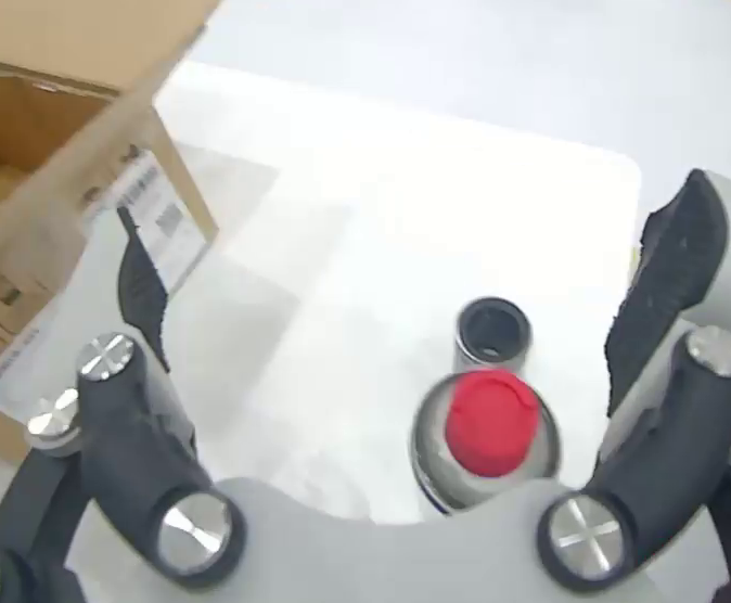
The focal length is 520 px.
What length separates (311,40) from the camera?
1.815m

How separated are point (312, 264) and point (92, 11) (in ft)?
0.962

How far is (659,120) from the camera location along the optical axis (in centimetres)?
139.8

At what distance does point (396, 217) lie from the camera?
19.40 inches

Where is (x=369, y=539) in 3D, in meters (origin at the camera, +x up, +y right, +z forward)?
(-0.026, 0.000, 0.064)

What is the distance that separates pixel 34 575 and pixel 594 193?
19.46 inches

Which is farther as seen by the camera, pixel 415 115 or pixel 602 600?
pixel 415 115

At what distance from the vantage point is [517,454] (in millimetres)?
202

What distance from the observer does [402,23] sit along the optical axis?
71.59 inches

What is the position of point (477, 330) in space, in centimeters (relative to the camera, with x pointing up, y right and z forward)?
(-2.0, 6.9, 34.2)

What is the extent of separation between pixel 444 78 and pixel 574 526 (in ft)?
5.709

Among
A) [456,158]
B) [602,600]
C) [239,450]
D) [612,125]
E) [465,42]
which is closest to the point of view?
[602,600]

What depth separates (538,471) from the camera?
0.707ft

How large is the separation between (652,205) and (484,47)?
2.781ft

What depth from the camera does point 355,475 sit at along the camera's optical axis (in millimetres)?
385

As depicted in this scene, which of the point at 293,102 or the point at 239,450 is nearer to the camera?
the point at 239,450

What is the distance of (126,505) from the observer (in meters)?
0.072

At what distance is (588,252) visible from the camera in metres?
0.445

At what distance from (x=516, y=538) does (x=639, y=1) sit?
90.80 inches

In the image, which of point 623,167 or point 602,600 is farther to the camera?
point 623,167

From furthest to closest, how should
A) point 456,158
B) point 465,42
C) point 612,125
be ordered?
point 465,42 > point 612,125 > point 456,158

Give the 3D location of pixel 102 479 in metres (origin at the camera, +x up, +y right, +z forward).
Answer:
(-0.022, -0.034, 0.074)

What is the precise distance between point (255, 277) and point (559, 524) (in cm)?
43.8
